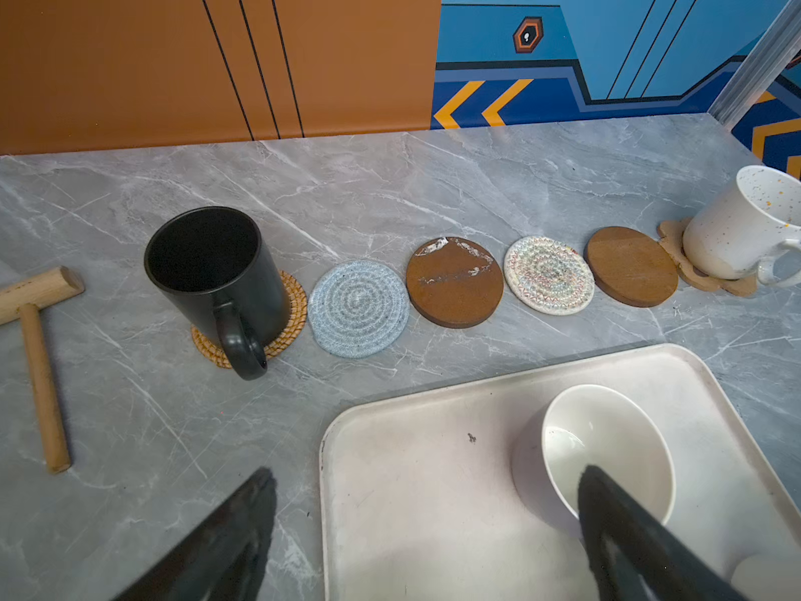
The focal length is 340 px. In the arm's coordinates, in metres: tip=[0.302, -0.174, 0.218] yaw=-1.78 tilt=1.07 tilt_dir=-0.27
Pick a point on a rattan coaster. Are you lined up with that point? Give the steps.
Rattan coaster: at (297, 313)
Where the gripper would land if lowered straight down: (397, 525)
Offset right in the image: about -0.109 m
Offset up in the image: about 0.170 m
Image right, in the arm's axes = (cos(yaw), sin(yaw)) = (cos(-1.78), sin(-1.78)) = (-0.208, -0.978)
Image up, in the arm's axes = (-sin(yaw), cos(yaw)) = (0.978, -0.208)
Move = offset right * image right + offset up * image up = -0.109 * (-0.208, -0.978) + 0.170 * (0.978, -0.208) = (0.189, 0.071) m
Goal = tip + move = (0.302, -0.174) + (0.189, 0.071) = (0.491, -0.103) m
Length of the move = sqrt(0.189^2 + 0.071^2) = 0.202 m
Lined up (within 0.02 m)? 0.202 >= 0.02, so no
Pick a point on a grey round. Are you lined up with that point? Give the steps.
Grey round: at (358, 309)
Where the gripper would land if lowered straight down: (397, 525)
Offset right in the image: about -0.049 m
Offset up in the image: about 0.176 m
Image right, in the arm's axes = (cos(yaw), sin(yaw)) = (cos(-1.78), sin(-1.78)) = (-0.208, -0.978)
Image up, in the arm's axes = (-sin(yaw), cos(yaw)) = (0.978, -0.208)
Move = offset right * image right + offset up * image up = -0.049 * (-0.208, -0.978) + 0.176 * (0.978, -0.208) = (0.182, 0.011) m
Goal = tip + move = (0.302, -0.174) + (0.182, 0.011) = (0.484, -0.163) m
Length of the move = sqrt(0.182^2 + 0.011^2) = 0.182 m
Lined up (within 0.02 m)? 0.182 >= 0.02, so no
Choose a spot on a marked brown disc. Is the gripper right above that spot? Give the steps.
Marked brown disc: at (453, 281)
Where the gripper would land if lowered straight down: (397, 525)
Offset right in the image: about 0.051 m
Offset up in the image: about 0.210 m
Image right, in the arm's axes = (cos(yaw), sin(yaw)) = (cos(-1.78), sin(-1.78)) = (-0.208, -0.978)
Image up, in the arm's axes = (-sin(yaw), cos(yaw)) = (0.978, -0.208)
Move = offset right * image right + offset up * image up = 0.051 * (-0.208, -0.978) + 0.210 * (0.978, -0.208) = (0.195, -0.094) m
Goal = tip + move = (0.302, -0.174) + (0.195, -0.094) = (0.497, -0.268) m
Length of the move = sqrt(0.195^2 + (-0.094)^2) = 0.216 m
Lined up (within 0.02 m)? 0.216 >= 0.02, so no
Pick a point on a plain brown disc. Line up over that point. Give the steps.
Plain brown disc: at (630, 265)
Where the gripper would land if lowered straight down: (397, 525)
Offset right in the image: about 0.269 m
Offset up in the image: about 0.245 m
Image right, in the arm's axes = (cos(yaw), sin(yaw)) = (cos(-1.78), sin(-1.78)) = (-0.208, -0.978)
Image up, in the arm's axes = (-sin(yaw), cos(yaw)) = (0.978, -0.208)
Move = offset right * image right + offset up * image up = 0.269 * (-0.208, -0.978) + 0.245 * (0.978, -0.208) = (0.184, -0.314) m
Goal = tip + move = (0.302, -0.174) + (0.184, -0.314) = (0.486, -0.488) m
Length of the move = sqrt(0.184^2 + (-0.314)^2) = 0.364 m
Lined up before the move (within 0.02 m)? 0.364 >= 0.02, so no
